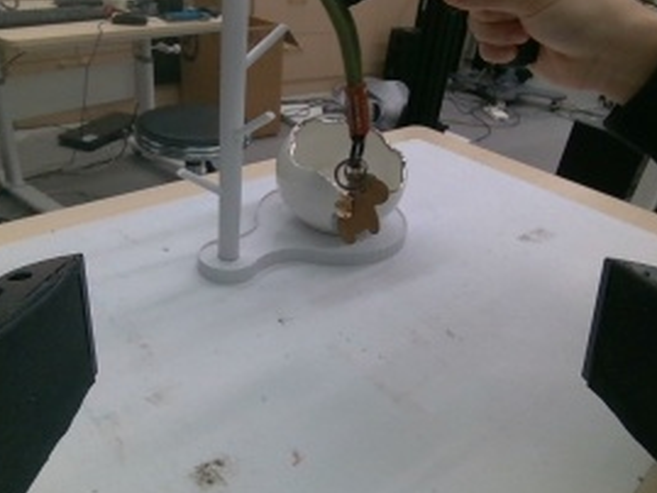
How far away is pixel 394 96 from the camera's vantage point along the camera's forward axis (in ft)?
8.481

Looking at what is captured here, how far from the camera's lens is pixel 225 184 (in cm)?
46.3

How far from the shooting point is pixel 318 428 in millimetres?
363

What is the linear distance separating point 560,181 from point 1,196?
185.5 centimetres

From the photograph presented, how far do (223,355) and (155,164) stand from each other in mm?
2027

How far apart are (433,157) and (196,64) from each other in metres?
1.959

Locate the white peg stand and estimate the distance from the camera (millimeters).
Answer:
(235, 103), 426 millimeters

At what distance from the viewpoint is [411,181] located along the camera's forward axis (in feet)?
2.463

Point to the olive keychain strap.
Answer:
(343,30)

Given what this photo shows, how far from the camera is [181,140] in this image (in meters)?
1.317

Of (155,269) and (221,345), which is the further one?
(155,269)

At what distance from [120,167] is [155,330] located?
197.9 cm

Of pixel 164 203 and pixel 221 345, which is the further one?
pixel 164 203

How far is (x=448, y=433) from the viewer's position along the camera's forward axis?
374 millimetres

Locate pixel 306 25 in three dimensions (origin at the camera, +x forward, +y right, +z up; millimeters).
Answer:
(3155, -137, 1316)

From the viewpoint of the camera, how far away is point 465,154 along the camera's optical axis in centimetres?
87.3

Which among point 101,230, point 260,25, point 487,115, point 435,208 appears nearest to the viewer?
point 101,230

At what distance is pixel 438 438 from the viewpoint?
1.210 ft

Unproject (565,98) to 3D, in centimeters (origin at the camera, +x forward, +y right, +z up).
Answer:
(385.8, 165.3, 103.9)
